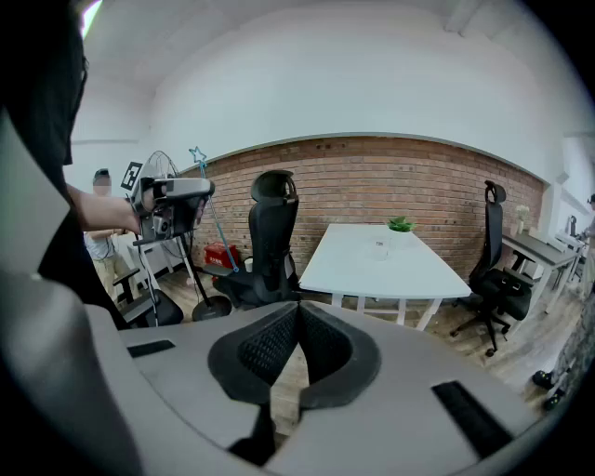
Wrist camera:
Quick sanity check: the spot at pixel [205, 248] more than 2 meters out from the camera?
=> No.
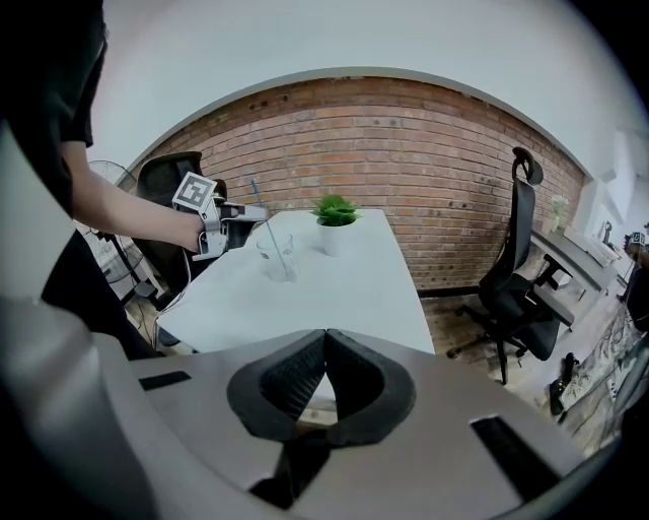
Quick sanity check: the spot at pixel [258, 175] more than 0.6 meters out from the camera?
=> Yes.
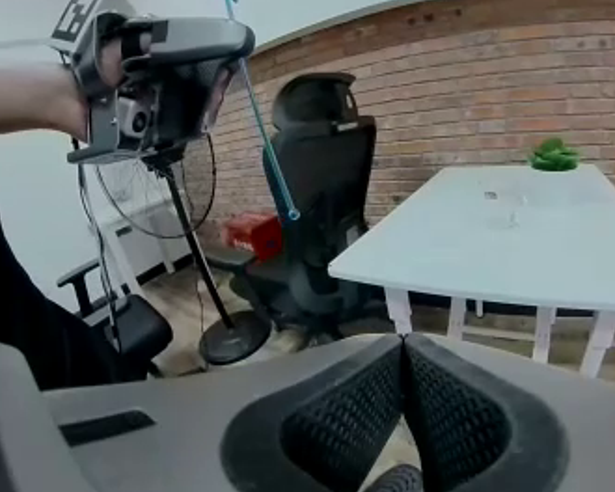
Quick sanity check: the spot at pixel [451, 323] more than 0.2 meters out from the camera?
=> Yes.
